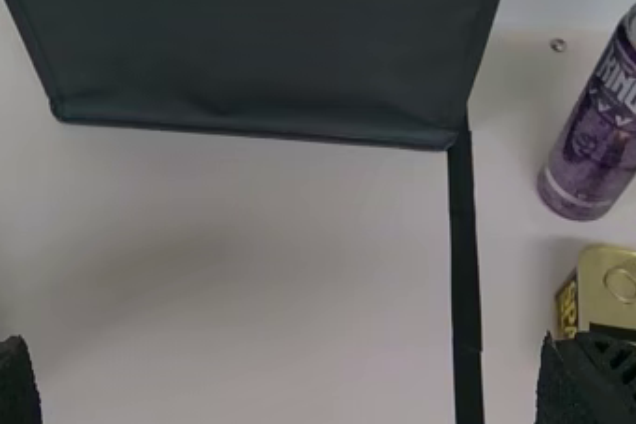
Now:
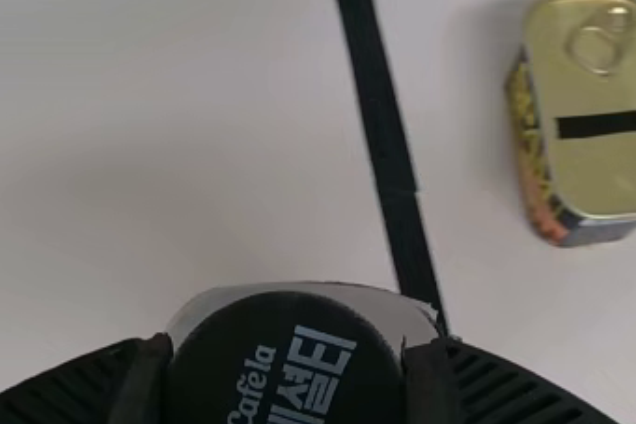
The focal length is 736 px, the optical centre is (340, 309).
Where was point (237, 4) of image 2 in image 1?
[381, 196]
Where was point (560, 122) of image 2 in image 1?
[592, 326]
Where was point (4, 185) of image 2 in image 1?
[192, 276]
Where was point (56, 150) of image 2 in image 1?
[235, 261]
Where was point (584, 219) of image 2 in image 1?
hidden
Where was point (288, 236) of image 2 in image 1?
[385, 360]
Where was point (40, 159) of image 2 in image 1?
[221, 264]
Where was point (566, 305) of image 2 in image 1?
out of view
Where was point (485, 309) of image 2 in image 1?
out of view
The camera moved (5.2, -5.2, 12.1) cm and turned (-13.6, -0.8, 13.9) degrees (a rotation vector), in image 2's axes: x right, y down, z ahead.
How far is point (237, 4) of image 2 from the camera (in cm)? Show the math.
In image 1: (381, 196)
Lens distortion: small
Without the rotation = (381, 196) rotated by (13.6, 0.8, -13.9) degrees = (342, 0)
Shift in x = 342 - 237 = 105 px
Pixels from centre = 342 - 340 = 2 px
Depth = (focal length * move right - pixels from centre * move ahead) / shift = (736 * 5.2 - 2 * 12.1) / 105 = (3827.2 - 24.2) / 105 = 3803 / 105 = 36.2 cm
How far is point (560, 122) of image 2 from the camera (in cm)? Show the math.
In image 1: (592, 326)
Lens distortion: small
Without the rotation = (592, 326) rotated by (13.6, 0.8, -13.9) degrees = (587, 85)
Shift in y = 85 - 122 = -37 px
Pixels from centre = 85 - 309 = -224 px
Depth = (focal length * move down - pixels from centre * move ahead) / shift = (736 * (-5.2) - (-224) * 12.1) / (-37) = (-3827.2 - (-2710.4)) / (-37) = -1116.8 / (-37) = 30.2 cm
